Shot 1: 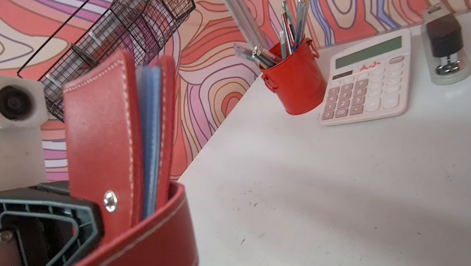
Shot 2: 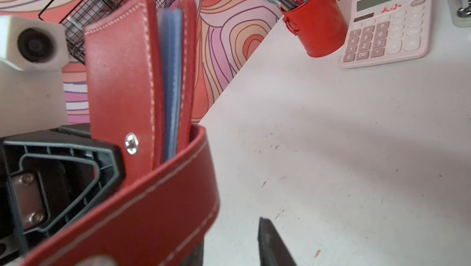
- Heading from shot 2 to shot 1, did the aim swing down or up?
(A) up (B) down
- (A) up
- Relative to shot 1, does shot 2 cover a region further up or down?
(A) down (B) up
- (A) down
